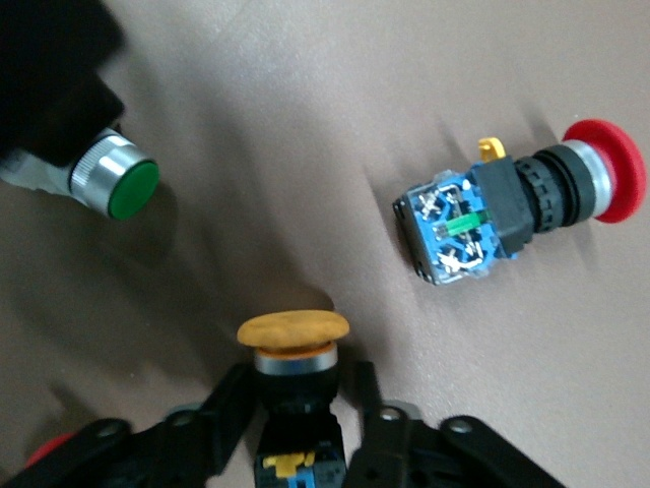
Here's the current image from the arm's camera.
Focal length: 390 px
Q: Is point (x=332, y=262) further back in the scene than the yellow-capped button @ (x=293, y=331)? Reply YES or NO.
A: YES.
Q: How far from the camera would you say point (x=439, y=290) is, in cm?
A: Maybe 15.8 cm.
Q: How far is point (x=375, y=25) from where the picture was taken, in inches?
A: Roughly 6.3 in from the viewpoint.
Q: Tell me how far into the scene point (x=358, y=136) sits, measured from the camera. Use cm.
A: I'd estimate 15.9 cm.
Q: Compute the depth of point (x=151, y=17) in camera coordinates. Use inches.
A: I'd say 6.2 in.
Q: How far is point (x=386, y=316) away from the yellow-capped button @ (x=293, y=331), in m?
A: 0.049 m
